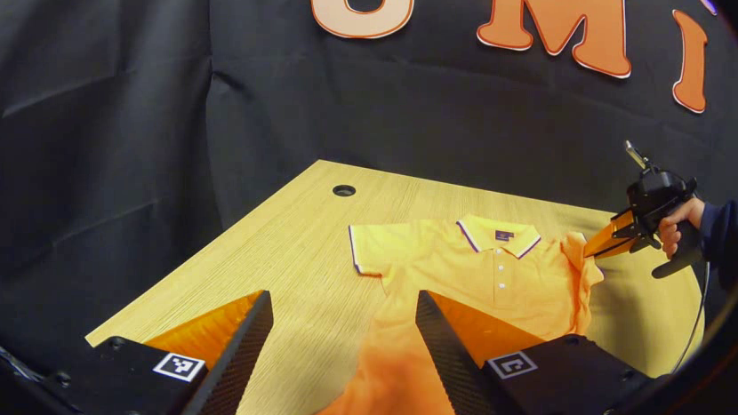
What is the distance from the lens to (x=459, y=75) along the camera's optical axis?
0.553 m

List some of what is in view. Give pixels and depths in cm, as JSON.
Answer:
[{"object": "wooden table", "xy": [297, 240], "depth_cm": 50.1}, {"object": "orange polo shirt", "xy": [493, 275], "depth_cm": 43.6}]

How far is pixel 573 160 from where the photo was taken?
569 millimetres

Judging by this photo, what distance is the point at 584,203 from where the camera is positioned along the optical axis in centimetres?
62.7

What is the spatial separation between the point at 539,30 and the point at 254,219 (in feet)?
2.445

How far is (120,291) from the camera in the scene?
1.735 ft

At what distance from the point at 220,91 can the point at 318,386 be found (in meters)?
0.833

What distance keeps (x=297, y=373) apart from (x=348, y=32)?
0.764 metres

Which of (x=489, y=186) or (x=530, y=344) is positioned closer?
(x=530, y=344)

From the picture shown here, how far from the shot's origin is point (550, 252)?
47.0 cm

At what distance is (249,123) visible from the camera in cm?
73.6

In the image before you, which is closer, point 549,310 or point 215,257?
point 549,310

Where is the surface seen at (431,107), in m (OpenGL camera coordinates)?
(0.155, 0.267, -0.629)

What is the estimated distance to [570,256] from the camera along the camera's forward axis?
447 millimetres

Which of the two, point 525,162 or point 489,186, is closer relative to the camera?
point 525,162

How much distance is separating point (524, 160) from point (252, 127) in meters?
0.750

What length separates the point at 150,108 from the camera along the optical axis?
0.525 meters

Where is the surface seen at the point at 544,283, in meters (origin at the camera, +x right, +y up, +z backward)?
(0.301, -0.155, -0.405)
